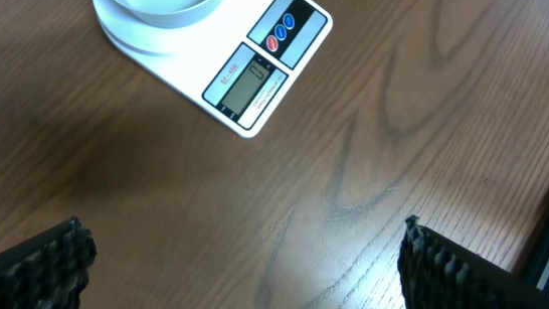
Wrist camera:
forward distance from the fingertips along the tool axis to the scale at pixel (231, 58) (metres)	0.23
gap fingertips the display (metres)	0.22
